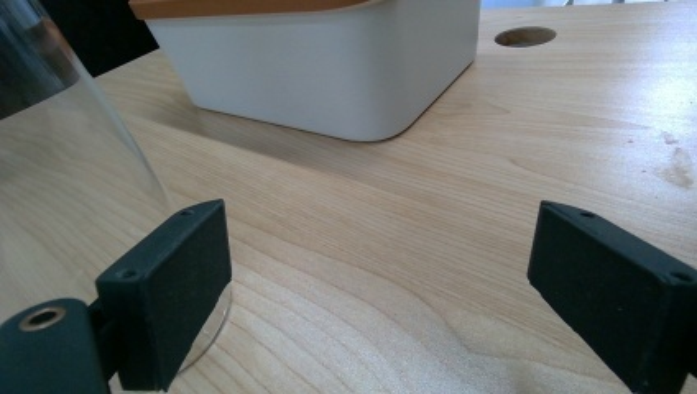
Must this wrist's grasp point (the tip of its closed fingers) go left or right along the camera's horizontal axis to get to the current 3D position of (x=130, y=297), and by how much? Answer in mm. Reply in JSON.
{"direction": "left", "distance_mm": 46}

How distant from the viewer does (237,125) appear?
30.0 centimetres

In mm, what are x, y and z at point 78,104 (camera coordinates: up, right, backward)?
(26, -75, -99)

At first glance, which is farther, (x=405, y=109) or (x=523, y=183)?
(x=405, y=109)

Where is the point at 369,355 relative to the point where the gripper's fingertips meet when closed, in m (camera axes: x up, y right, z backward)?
(-0.051, -0.001, -0.017)

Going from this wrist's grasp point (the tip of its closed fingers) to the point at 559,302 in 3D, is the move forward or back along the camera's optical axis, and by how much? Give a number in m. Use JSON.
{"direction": "back", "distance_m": 0.026}

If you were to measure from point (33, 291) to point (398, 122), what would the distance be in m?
0.191

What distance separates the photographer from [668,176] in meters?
0.165

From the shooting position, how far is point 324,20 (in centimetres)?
18.4

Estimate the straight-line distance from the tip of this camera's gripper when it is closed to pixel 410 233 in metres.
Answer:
0.062

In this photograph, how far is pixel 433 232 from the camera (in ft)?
0.549

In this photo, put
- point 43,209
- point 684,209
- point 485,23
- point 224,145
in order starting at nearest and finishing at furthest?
point 43,209
point 684,209
point 224,145
point 485,23

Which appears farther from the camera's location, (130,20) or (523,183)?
(130,20)

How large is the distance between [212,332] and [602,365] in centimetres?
14.1

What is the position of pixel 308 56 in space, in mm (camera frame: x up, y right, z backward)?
(82, -23, -208)

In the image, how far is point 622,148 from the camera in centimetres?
18.5

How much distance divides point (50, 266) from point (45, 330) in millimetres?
53

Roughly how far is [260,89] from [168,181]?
93mm

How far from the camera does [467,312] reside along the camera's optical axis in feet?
0.439

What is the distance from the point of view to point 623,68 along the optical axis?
0.805 ft

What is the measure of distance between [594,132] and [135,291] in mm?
230

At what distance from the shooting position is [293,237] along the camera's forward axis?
0.603 ft

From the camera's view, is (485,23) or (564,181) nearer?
(564,181)

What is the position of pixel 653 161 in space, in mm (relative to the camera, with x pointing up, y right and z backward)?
(17, 150, -174)

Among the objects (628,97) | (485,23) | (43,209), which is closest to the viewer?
(43,209)

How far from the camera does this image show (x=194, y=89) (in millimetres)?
323

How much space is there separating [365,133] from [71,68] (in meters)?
0.157
